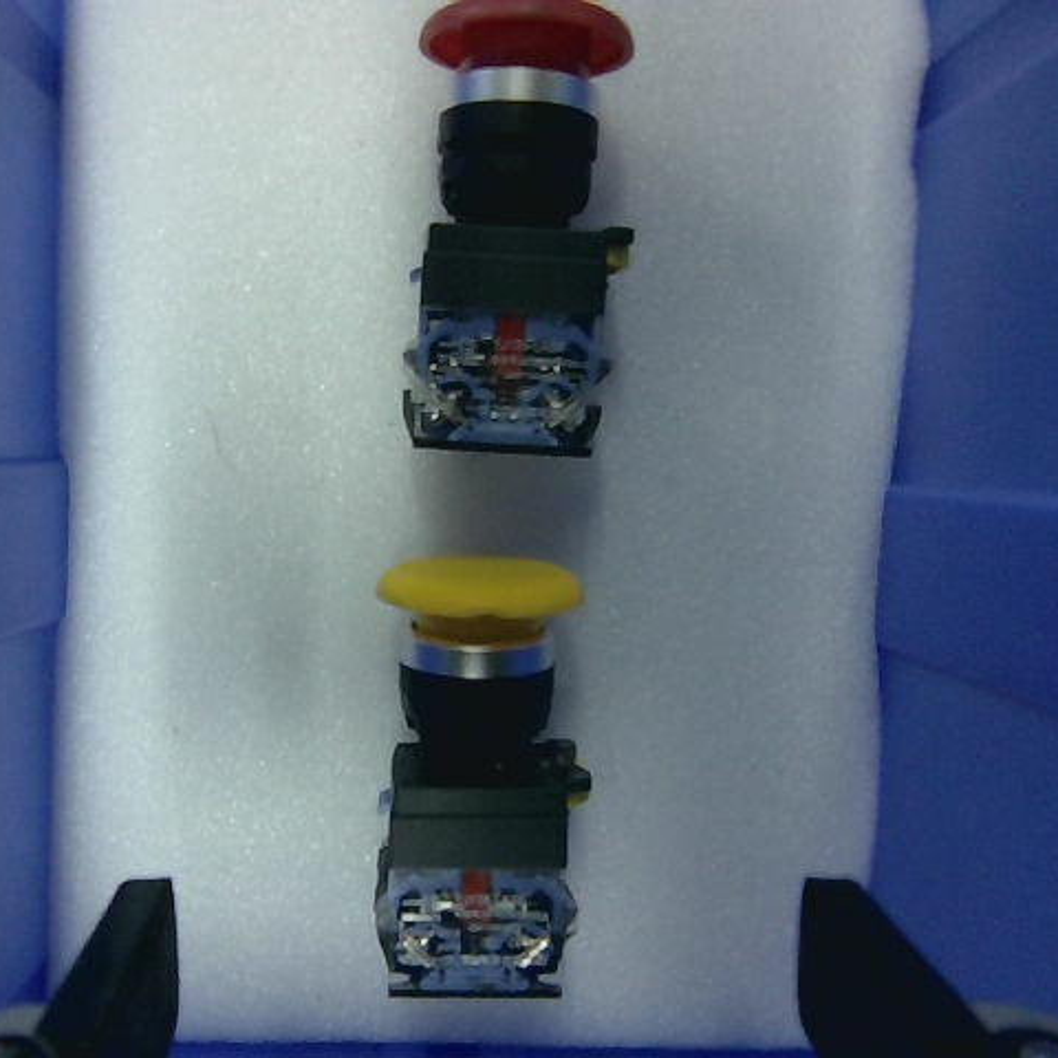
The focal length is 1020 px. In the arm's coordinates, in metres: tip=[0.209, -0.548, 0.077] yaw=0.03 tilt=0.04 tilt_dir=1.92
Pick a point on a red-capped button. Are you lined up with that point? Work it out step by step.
Red-capped button: pixel (547, 34)
Spot straight below the gripper: (490, 853)
Gap right in the image ≈ 0.011 m
Gap up in the image ≈ 0.142 m
Image right, in the arm's axes = (cos(yaw), sin(yaw)) = (cos(0.03), sin(0.03)) = (1.000, 0.030)
Image up, in the arm's axes = (-sin(yaw), cos(yaw)) = (-0.030, 1.000)
Move = gap right * image right + gap up * image up = 0.011 * (1.000, 0.030) + 0.142 * (-0.030, 1.000) = (0.007, 0.142) m
Target = tip + move = (0.209, -0.548) + (0.007, 0.142) = (0.216, -0.406) m
Distance to move = sqrt(0.007^2 + 0.142^2) = 0.142 m
Lined up (within 0.02 m)? 0.142 >= 0.02, so no
